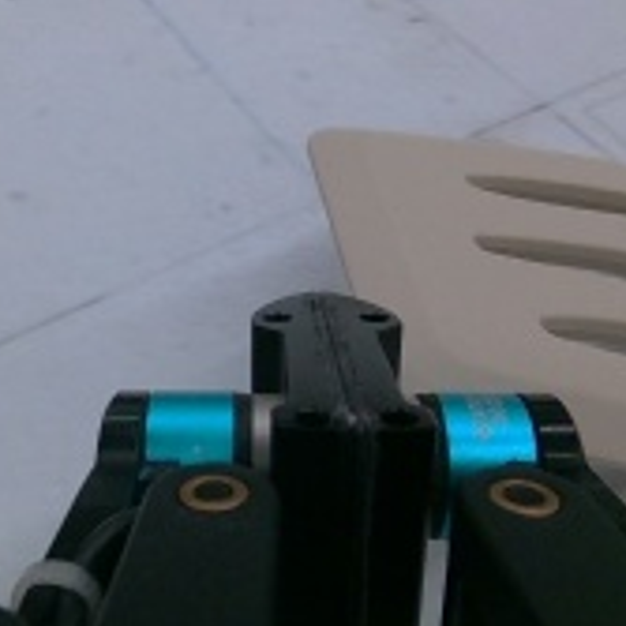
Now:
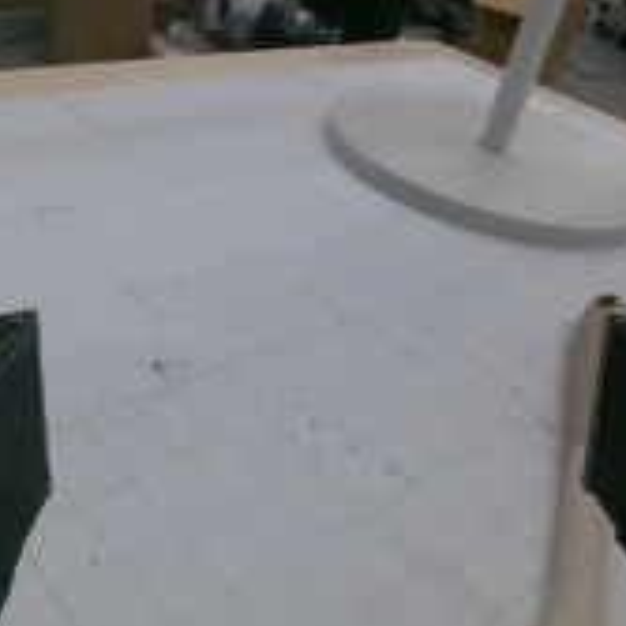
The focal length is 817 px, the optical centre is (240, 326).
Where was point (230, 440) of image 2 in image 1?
out of view
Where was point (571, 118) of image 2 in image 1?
out of view
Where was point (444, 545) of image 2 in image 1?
out of view
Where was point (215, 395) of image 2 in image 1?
out of view
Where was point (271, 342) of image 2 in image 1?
out of view
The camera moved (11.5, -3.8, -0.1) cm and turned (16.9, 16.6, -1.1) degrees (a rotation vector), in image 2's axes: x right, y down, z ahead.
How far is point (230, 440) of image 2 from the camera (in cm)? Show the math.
Same point in image 1: out of view, so can't triangulate
Depth ~ 26.9 cm
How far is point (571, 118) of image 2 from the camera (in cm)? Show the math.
Same point in image 1: out of view, so can't triangulate
Depth ~ 64.8 cm
